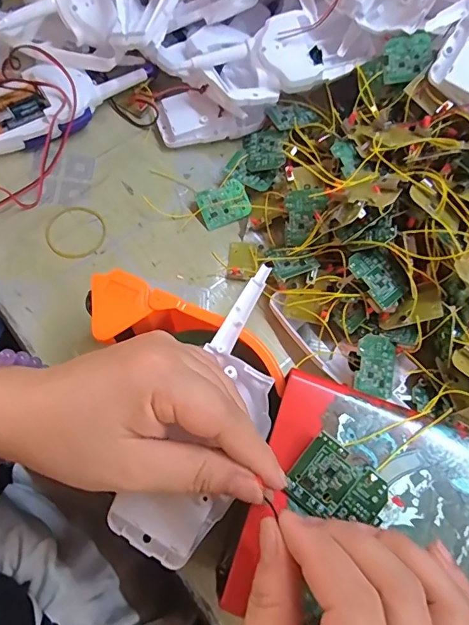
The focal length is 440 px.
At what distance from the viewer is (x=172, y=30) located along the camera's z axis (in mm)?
392

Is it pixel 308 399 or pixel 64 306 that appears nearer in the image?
pixel 308 399

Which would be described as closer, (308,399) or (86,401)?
(86,401)

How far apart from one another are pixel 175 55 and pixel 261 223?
0.579 ft

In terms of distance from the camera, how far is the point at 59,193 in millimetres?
373

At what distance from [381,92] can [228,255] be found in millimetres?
177

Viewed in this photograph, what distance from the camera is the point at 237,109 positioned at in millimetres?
362

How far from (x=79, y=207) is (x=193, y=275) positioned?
11.7 cm

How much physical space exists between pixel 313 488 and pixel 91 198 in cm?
29.3

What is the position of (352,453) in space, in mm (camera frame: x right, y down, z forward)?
(60, 71, 227)

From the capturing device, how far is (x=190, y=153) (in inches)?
15.59

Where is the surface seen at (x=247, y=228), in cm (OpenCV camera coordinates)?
(1.1, -7.3, 37.4)

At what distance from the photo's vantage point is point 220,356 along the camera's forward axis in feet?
0.846

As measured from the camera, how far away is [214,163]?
15.58 inches

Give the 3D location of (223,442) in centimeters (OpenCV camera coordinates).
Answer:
(-0.5, 5.3, 18.2)

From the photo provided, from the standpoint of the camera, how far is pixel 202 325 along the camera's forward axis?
0.910 ft

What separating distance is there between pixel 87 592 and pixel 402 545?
0.754 feet

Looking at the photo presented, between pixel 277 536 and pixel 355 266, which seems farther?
pixel 355 266

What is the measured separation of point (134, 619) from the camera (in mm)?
315

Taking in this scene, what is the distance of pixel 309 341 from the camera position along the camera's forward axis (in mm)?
344

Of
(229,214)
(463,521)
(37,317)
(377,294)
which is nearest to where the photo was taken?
(463,521)

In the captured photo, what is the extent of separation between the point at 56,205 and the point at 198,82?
6.60 inches

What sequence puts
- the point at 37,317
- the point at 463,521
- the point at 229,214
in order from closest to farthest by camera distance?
the point at 463,521, the point at 37,317, the point at 229,214
